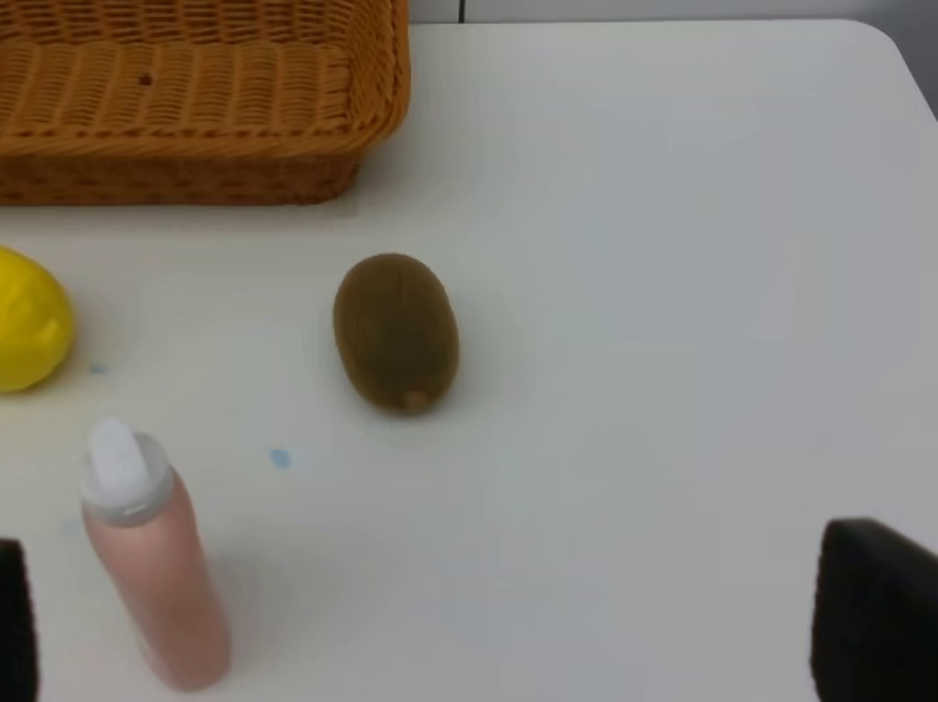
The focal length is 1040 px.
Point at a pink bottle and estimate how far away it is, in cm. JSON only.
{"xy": [162, 559], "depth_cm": 31.3}
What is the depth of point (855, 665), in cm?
11.0
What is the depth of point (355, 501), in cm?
44.2
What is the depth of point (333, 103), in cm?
62.6
